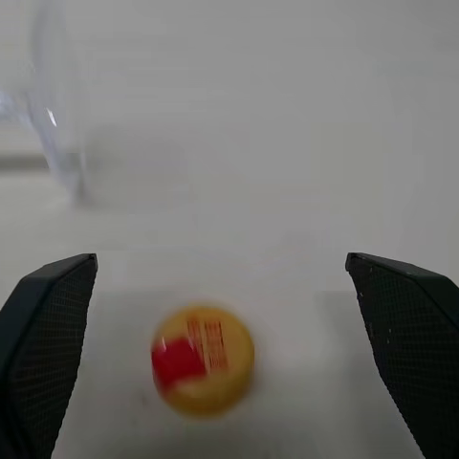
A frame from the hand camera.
### For a two-finger grasp, how wide is the yellow cap in inches?
1.1

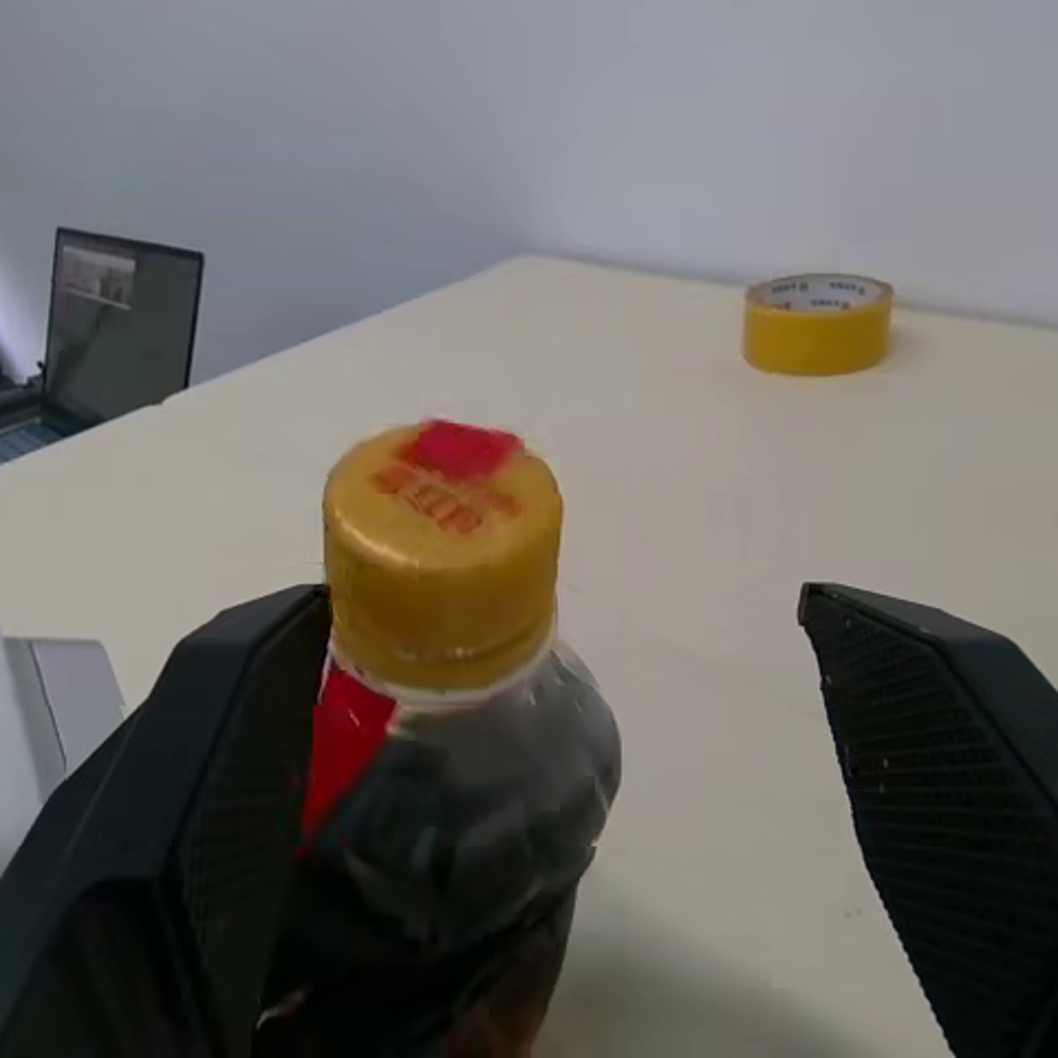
### For a two-finger grasp, how wide is the yellowish cap in inches?
1.0

